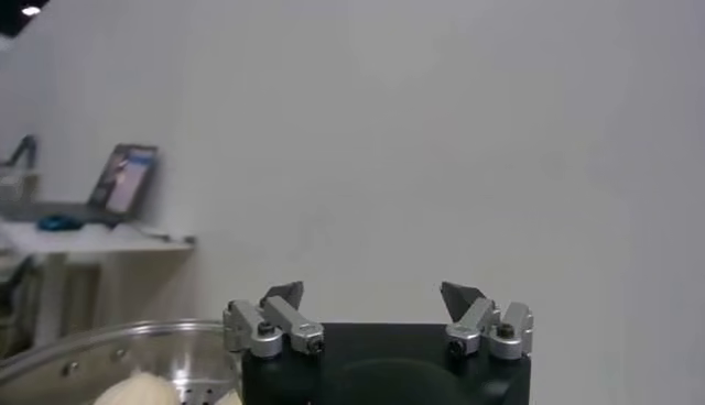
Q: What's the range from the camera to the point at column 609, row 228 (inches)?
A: 15.1 in, roughly.
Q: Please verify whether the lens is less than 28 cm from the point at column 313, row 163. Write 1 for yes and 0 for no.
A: 0
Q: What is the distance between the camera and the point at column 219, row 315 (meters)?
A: 0.878 m, roughly.
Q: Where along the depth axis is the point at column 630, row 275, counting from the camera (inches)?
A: 14.5 in or so.
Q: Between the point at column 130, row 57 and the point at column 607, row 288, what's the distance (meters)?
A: Best guess: 1.557 m.
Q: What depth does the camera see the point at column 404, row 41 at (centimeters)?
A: Approximately 59.6 cm.
